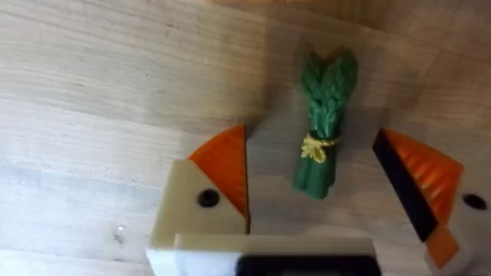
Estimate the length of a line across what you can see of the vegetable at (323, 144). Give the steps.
Real span ≈ 9.7 cm
Edge pixels: (319, 199), (330, 58)
Apparent span = √((330 − 319)² + (199 − 58)²) = 141 px
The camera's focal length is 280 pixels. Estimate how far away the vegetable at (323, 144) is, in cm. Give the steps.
Depth = focal length × real span / apparent span = 280 × 9.7 / 141 = 19.3 cm
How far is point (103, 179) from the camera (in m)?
0.21
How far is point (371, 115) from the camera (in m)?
0.20
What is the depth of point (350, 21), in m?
0.18
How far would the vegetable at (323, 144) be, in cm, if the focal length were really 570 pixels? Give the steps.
Depth = focal length × real span / apparent span = 570 × 9.7 / 141 = 39.2 cm
